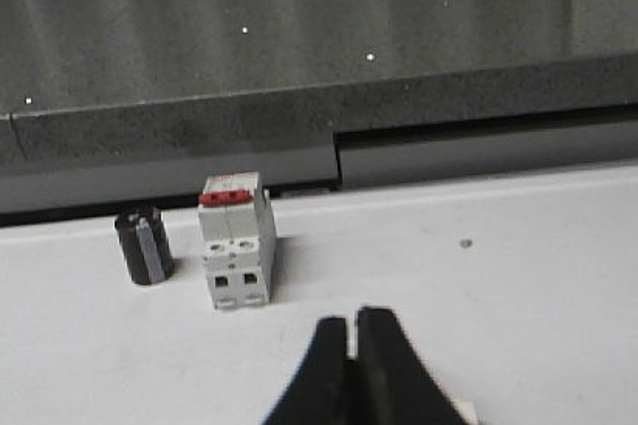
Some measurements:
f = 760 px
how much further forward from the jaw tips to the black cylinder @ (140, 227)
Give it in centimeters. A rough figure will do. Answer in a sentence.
The approach depth from the fingertips to the black cylinder @ (140, 227) is about 35 centimeters.
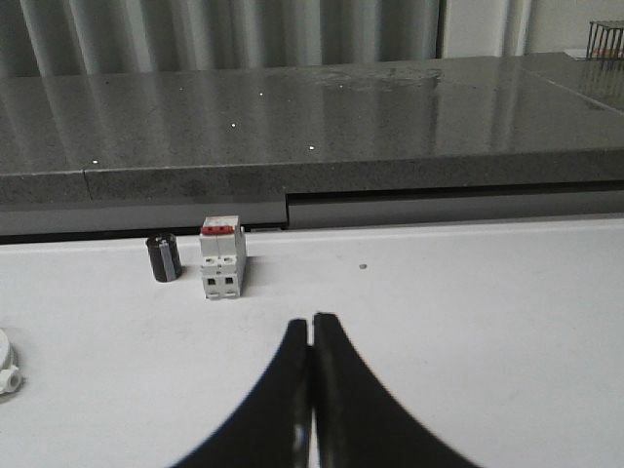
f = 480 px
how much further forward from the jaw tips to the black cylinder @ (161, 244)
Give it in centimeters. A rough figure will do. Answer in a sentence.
The approach depth from the fingertips to the black cylinder @ (161, 244) is about 36 centimeters.
